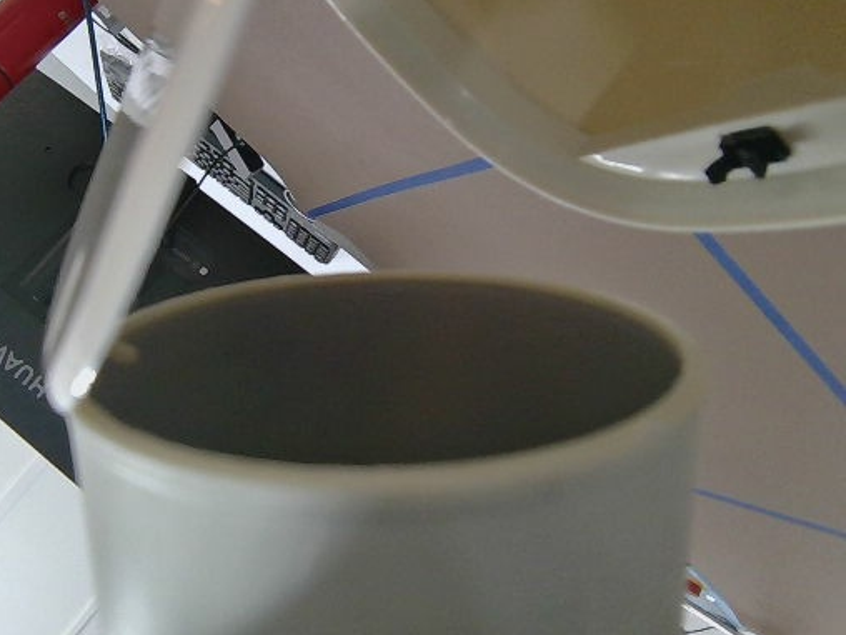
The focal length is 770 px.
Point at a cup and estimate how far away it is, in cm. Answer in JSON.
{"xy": [315, 535], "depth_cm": 7.3}
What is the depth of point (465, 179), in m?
0.512
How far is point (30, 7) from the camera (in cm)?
73.4
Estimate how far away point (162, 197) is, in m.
0.121
